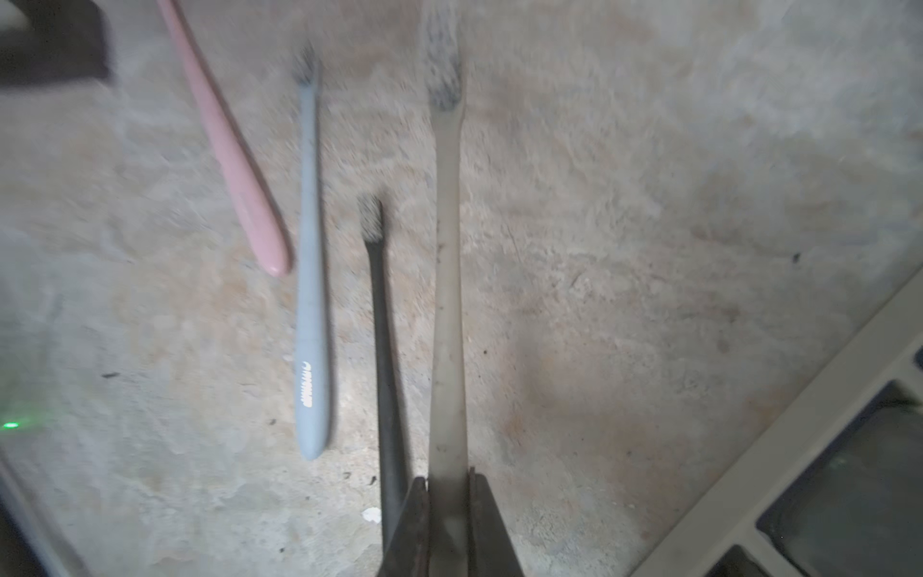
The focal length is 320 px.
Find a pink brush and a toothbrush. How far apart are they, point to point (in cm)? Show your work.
Pink brush: at (248, 195), depth ≈ 16.5 cm
Toothbrush: at (312, 343), depth ≈ 15.5 cm
Gap across the image ≈ 7.9 cm
Depth gap = 16.5 - 15.5 = 1.0 cm
Total distance = √(gap across the image² + depth gap²) = √(7.9² + 1.0²) = 8.0 cm
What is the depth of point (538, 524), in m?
0.140
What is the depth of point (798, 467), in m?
0.115
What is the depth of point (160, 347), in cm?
16.6
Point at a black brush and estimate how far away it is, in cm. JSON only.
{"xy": [392, 459], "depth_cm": 14.4}
